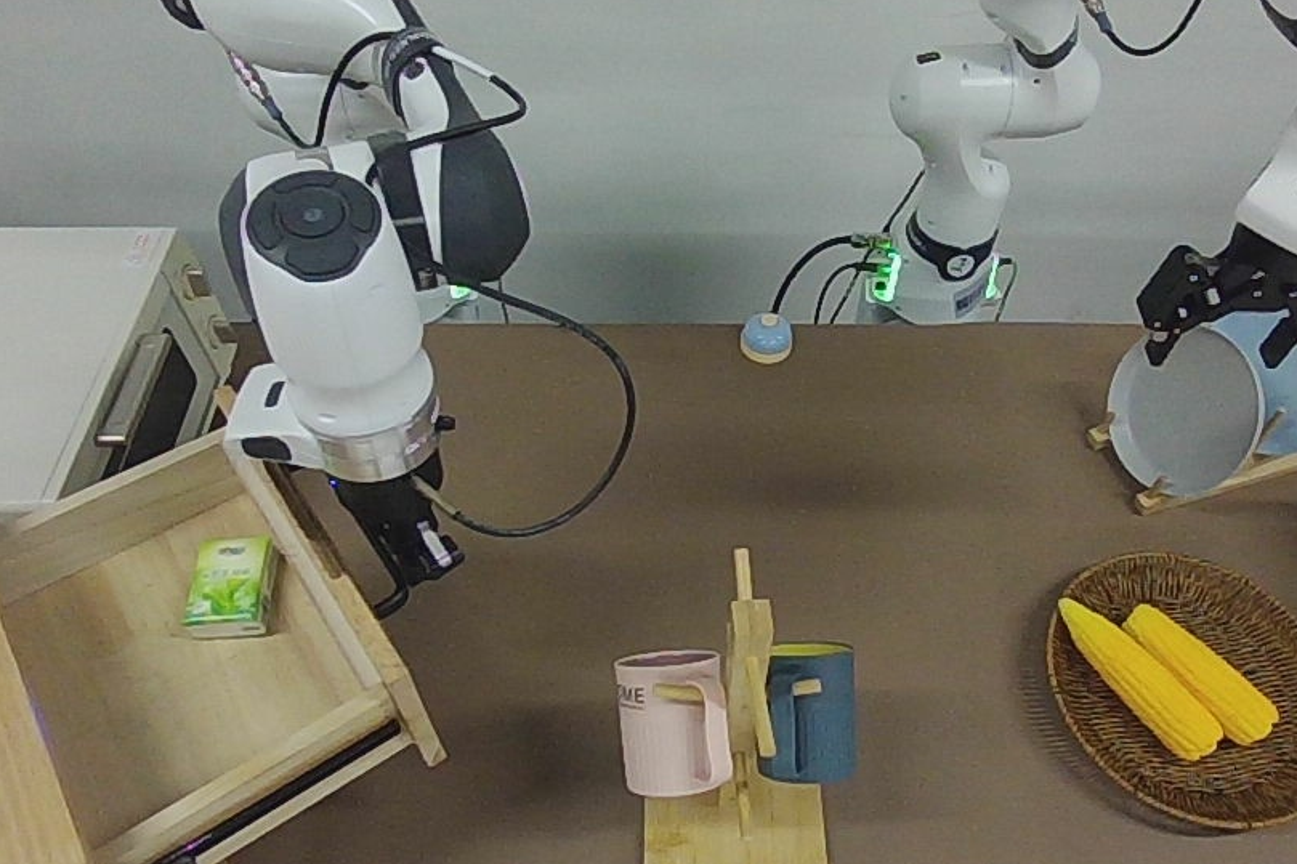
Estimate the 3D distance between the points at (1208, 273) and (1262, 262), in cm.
3.8
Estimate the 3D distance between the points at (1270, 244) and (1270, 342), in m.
0.14
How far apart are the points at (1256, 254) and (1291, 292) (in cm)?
5.2
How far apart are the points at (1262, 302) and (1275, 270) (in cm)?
5.6
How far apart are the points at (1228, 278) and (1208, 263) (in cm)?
1.8
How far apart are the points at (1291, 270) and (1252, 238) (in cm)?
3.2
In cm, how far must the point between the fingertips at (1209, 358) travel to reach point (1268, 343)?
4.5
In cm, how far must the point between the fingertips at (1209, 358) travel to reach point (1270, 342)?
4.6
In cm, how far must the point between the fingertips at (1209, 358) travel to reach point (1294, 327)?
6.0
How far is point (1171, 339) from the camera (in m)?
0.74
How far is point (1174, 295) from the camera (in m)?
0.70
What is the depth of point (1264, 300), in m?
0.70
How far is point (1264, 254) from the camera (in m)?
0.66
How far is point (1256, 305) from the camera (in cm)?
70.9
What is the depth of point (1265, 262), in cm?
65.7
